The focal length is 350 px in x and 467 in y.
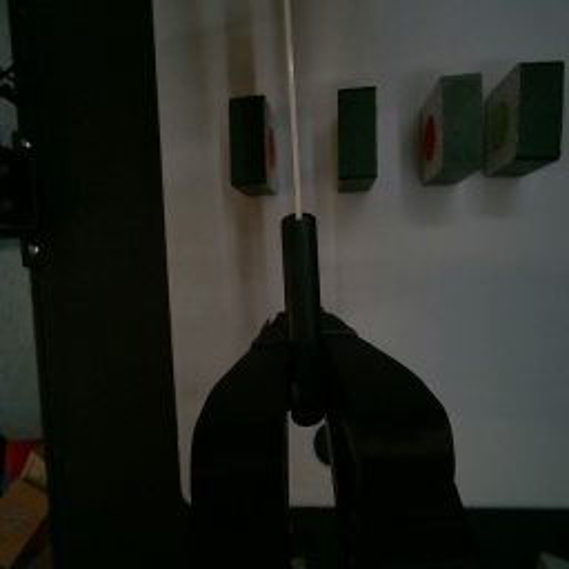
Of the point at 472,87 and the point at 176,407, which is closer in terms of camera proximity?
the point at 472,87

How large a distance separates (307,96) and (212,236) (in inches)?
3.75

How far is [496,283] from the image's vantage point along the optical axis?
0.223 metres

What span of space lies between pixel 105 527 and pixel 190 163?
20.4 centimetres

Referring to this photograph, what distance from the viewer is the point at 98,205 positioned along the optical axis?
0.249 meters

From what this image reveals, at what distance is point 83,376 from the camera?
25.1 centimetres

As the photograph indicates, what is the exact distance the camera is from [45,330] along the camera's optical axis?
25.4cm

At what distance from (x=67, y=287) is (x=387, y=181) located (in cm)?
23.3

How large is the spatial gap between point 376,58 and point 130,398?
244mm

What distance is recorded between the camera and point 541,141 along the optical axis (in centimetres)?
17.7

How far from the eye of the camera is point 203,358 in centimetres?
24.1

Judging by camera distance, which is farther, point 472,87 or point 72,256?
point 72,256

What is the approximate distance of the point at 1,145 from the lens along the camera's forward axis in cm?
23.6

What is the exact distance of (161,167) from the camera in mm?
244

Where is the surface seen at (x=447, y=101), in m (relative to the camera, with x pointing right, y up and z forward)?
(0.087, 0.073, 0.186)

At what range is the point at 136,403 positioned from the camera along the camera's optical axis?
246mm

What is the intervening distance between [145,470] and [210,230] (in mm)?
135

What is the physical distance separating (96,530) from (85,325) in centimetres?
11.1

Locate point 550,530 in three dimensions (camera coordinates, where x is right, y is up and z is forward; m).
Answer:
(0.167, -0.118, 0.219)

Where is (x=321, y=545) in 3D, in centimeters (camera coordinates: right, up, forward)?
(2.4, -13.3, 23.3)
